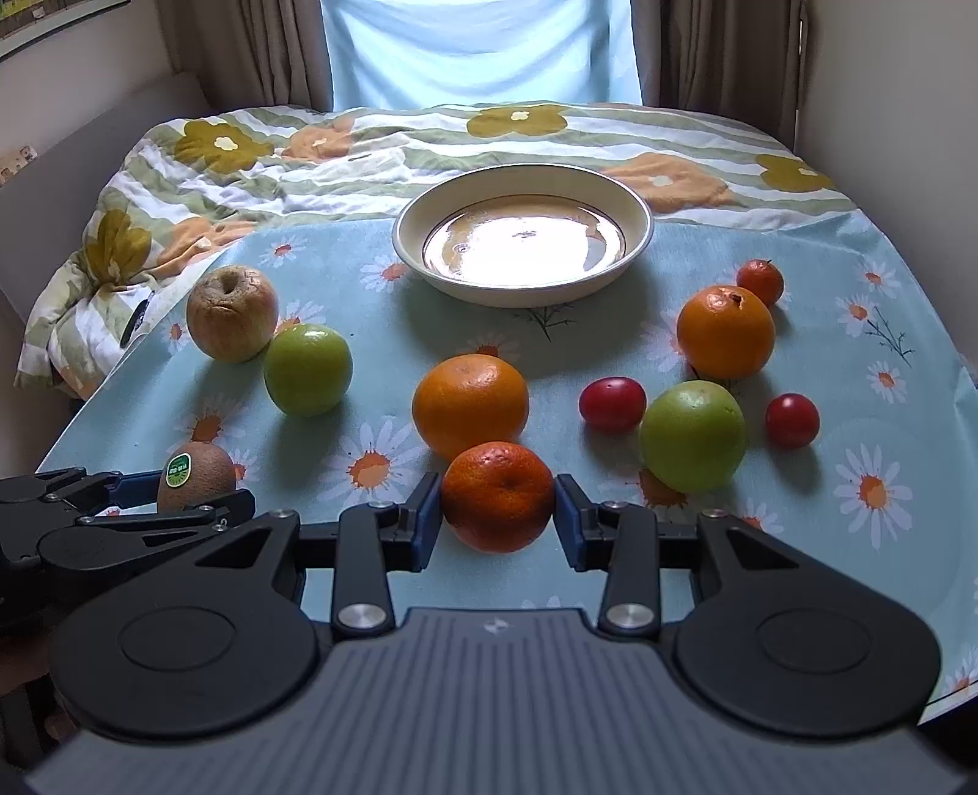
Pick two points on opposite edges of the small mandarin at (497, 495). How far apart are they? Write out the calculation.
Real size ≈ 3.3 cm
Edge pixels: (497, 441), (497, 553)
Apparent size = 553 - 441 = 112 px
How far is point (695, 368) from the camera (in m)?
0.25
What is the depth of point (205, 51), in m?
1.11
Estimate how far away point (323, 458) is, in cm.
24.6
